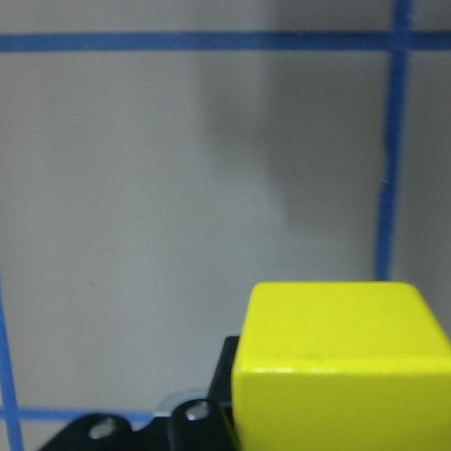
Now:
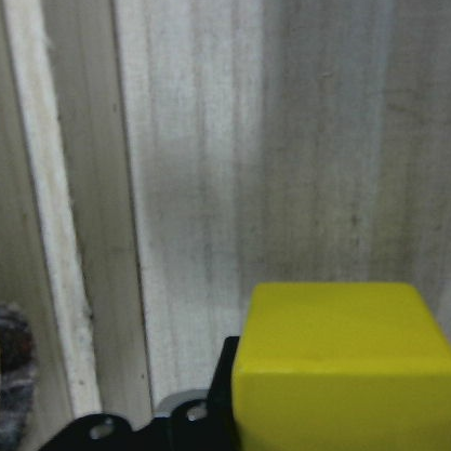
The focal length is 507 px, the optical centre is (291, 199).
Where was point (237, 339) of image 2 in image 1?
on the gripper
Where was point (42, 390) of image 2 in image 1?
out of view
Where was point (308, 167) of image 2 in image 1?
out of view
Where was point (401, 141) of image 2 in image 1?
out of view
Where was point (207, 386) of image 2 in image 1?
on the gripper
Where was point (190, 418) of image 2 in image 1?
on the gripper
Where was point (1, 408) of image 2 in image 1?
out of view
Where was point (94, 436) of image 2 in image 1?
on the gripper
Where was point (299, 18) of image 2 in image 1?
out of view
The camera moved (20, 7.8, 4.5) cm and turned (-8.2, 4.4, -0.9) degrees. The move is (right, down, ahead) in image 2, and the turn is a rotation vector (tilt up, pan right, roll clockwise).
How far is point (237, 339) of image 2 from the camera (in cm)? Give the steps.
In image 1: it moves with the camera, so can't triangulate
Depth by eye: about 14.4 cm
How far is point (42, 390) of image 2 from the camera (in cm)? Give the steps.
In image 1: out of view, so can't triangulate
Depth by eye: about 12.7 cm
